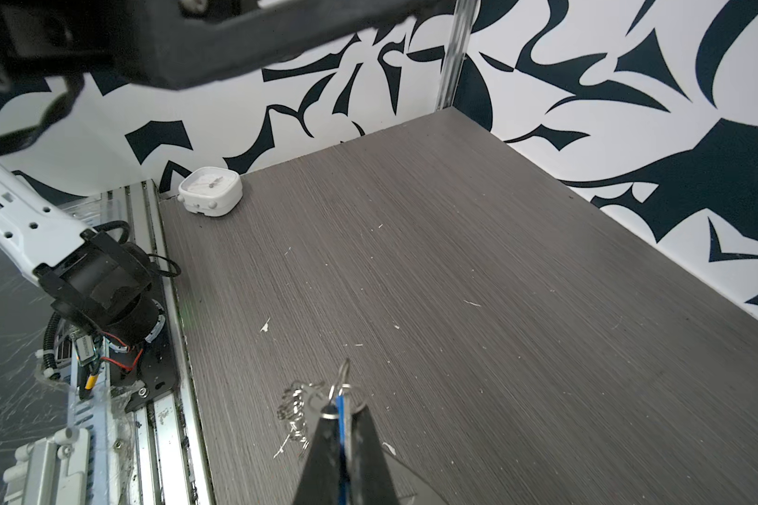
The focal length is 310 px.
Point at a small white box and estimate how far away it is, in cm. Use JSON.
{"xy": [210, 191], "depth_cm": 54.0}
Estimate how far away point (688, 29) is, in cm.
43.4
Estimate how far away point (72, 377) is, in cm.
37.6
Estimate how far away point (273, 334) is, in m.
0.42
